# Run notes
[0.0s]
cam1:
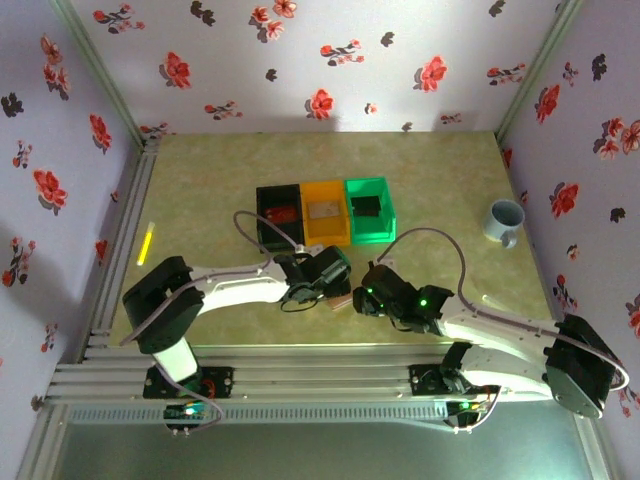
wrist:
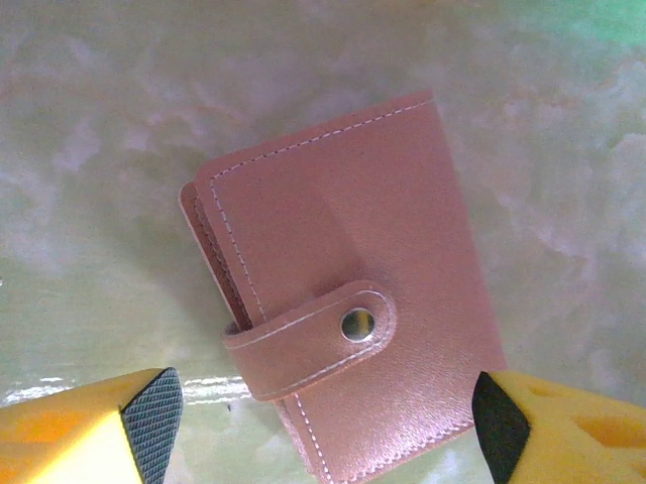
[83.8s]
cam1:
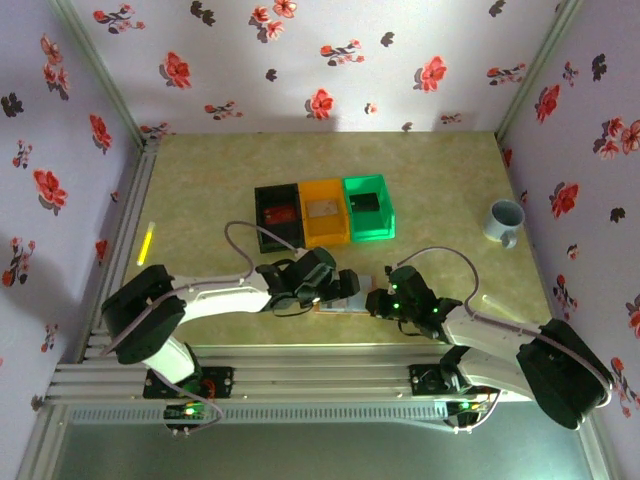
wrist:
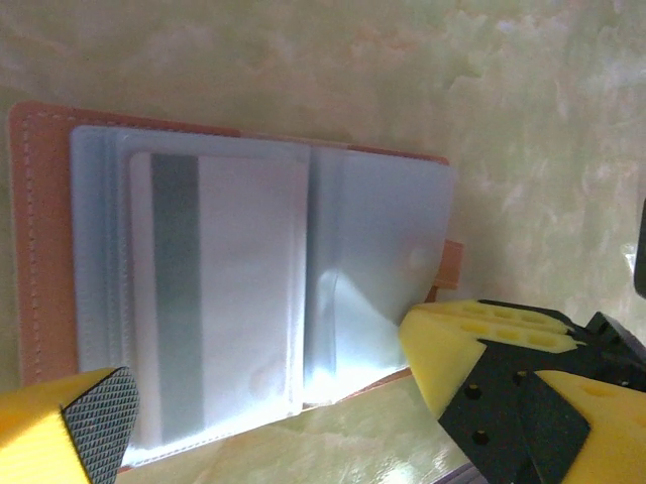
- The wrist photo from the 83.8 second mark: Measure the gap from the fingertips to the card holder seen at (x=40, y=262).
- 7.9 cm.
